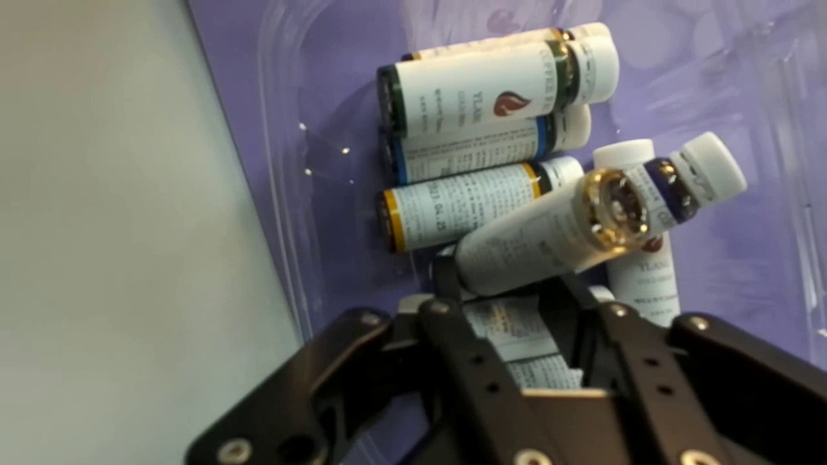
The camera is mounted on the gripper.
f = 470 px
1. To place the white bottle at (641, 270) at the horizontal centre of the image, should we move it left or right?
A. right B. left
B
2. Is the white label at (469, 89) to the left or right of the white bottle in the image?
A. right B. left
B
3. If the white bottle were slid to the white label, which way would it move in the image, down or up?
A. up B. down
A
